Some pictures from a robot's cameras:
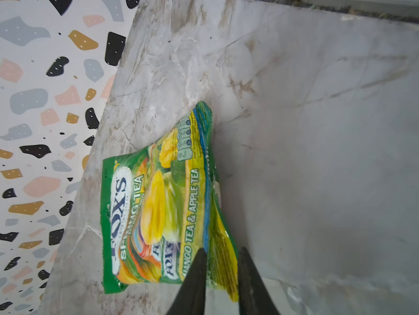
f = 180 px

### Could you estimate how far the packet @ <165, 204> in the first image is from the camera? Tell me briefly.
Roughly 12.9 cm from the viewpoint.

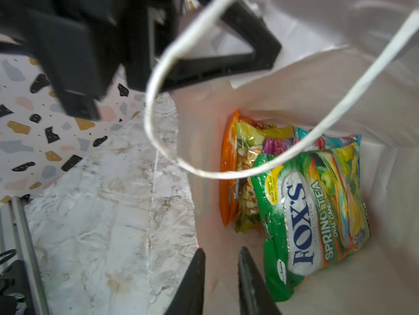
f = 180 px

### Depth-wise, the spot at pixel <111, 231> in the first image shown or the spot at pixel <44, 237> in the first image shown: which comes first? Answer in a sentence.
Pretty sure it's the spot at pixel <111, 231> in the first image shown.

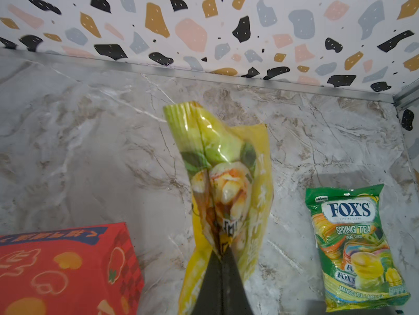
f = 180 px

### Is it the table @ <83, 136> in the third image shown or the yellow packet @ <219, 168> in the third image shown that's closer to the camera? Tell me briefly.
The yellow packet, by the look of it.

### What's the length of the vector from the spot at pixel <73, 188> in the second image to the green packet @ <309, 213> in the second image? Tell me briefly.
It comes to 54.5 cm.

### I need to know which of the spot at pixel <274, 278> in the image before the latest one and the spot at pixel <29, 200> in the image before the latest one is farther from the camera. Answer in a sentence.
The farther one is the spot at pixel <29, 200> in the image before the latest one.

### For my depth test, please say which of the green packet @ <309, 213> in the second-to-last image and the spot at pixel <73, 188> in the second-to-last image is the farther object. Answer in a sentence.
I'd go with the spot at pixel <73, 188> in the second-to-last image.

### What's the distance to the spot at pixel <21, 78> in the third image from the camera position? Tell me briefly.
I'd estimate 35.2 cm.

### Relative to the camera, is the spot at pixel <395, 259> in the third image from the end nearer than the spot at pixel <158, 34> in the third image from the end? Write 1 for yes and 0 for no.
1

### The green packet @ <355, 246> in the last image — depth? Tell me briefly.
Maybe 25.0 cm.

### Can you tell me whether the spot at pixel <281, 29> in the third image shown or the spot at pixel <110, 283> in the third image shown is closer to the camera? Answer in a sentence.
That's the spot at pixel <110, 283> in the third image shown.

